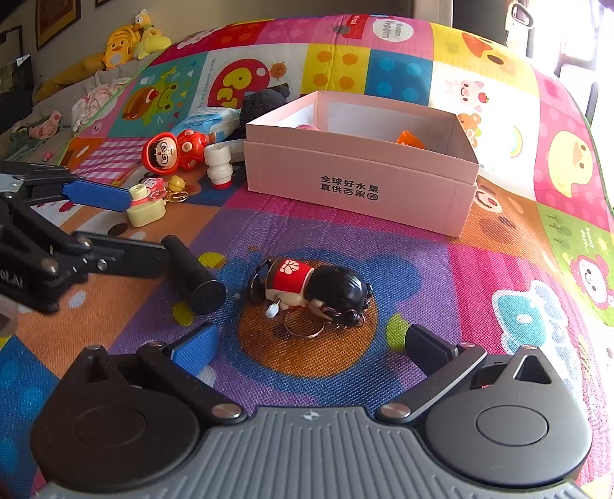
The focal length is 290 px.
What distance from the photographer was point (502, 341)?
0.144m

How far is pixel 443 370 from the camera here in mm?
73

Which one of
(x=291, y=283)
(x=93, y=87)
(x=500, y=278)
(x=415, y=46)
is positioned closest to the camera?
(x=291, y=283)

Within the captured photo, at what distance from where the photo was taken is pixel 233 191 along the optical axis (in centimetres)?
27.0

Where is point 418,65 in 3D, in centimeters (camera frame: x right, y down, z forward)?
(16.7, -30.0, 34.5)

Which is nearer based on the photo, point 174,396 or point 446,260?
point 174,396

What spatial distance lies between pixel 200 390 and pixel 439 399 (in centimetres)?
6.1

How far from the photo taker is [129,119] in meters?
0.444

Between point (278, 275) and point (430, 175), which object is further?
point (430, 175)

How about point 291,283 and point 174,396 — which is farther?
point 291,283

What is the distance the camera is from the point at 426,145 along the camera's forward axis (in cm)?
34.7

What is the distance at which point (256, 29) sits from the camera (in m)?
0.398

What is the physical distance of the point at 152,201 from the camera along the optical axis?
0.229 m

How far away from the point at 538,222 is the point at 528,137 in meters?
0.148

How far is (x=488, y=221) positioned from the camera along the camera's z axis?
0.241m

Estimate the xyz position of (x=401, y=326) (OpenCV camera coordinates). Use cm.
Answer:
(5.3, 3.9, 15.8)

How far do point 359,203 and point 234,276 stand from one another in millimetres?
119

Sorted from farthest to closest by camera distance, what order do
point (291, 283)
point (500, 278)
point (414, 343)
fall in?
point (500, 278), point (291, 283), point (414, 343)

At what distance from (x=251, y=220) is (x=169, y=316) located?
0.354 feet

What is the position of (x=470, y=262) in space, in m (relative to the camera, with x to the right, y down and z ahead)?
(0.124, 0.003, 0.198)

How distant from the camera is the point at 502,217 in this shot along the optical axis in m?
0.251

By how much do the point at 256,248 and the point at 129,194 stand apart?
0.353 feet

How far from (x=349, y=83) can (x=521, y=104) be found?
11.41 inches
